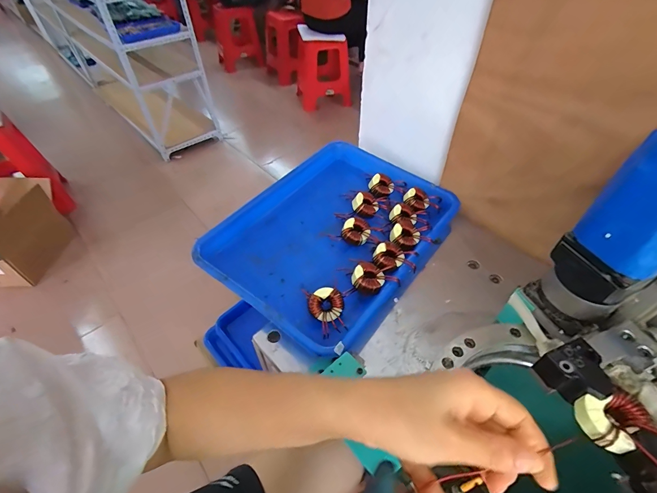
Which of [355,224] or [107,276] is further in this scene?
[107,276]

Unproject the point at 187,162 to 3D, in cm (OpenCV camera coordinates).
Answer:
(-106.1, -63.4, 247.1)

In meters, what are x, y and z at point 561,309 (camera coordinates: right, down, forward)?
(0.224, 0.061, 0.314)

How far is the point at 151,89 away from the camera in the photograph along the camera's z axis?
6.718ft

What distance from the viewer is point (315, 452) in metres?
0.503

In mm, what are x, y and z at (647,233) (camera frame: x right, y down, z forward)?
(223, -9, 229)

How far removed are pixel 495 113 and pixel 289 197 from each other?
1.039ft

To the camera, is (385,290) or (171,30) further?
(171,30)

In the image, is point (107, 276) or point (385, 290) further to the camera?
point (107, 276)

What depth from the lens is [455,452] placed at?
20.5 centimetres

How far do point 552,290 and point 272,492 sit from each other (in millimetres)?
472

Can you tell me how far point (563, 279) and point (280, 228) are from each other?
36.3 cm

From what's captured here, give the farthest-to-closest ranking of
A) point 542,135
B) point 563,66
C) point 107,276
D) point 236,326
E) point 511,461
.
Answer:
point 107,276 → point 236,326 → point 542,135 → point 563,66 → point 511,461

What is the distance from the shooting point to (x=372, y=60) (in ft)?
1.799

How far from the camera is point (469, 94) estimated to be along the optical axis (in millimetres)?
429

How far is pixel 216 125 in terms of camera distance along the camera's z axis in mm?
2406

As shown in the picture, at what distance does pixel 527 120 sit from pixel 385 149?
1.157 feet

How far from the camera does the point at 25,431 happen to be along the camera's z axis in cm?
15.6

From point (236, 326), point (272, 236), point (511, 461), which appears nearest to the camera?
point (511, 461)

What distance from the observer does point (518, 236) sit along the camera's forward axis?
0.470 m

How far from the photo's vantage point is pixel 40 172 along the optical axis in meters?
1.841

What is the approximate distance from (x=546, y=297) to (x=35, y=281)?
6.755ft

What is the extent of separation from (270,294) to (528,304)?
11.73 inches
